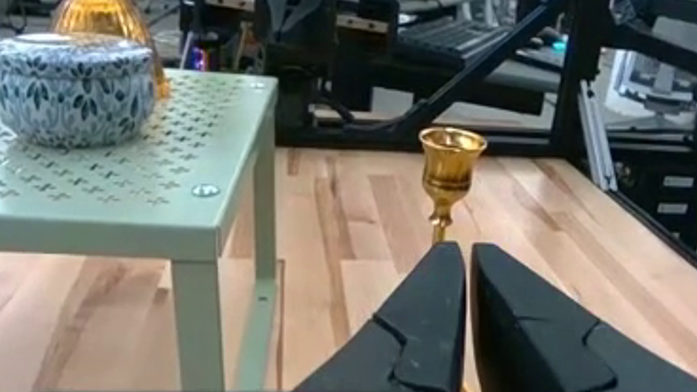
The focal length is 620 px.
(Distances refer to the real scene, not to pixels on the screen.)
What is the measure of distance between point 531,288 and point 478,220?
0.499 m

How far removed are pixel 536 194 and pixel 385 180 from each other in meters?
0.163

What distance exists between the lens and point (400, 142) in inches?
30.71

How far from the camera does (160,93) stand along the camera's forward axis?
329 millimetres

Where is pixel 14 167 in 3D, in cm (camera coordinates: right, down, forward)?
(-12.2, -1.1, 23.8)

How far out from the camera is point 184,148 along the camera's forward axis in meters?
0.266

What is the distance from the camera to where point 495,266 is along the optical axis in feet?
0.306

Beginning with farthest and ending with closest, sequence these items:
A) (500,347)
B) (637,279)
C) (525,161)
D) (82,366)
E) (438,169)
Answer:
(525,161)
(637,279)
(82,366)
(438,169)
(500,347)

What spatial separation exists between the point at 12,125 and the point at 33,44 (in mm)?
35

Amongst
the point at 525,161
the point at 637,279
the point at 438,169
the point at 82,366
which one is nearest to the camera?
the point at 438,169

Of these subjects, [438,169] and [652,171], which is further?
[652,171]

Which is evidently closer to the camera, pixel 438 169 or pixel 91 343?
pixel 438 169

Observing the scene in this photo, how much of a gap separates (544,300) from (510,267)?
13mm

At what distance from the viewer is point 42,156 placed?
24.9 cm

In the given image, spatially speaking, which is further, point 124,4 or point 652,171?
point 652,171

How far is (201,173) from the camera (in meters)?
0.244

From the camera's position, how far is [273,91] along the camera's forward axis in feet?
1.180

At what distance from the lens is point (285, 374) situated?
371mm

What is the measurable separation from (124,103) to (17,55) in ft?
0.139

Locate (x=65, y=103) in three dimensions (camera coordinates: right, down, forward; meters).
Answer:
(-0.112, -0.038, 0.255)

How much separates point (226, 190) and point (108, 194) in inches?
1.55

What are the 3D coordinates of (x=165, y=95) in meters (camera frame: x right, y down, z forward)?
(-0.095, -0.053, 0.331)

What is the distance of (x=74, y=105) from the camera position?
0.256 meters
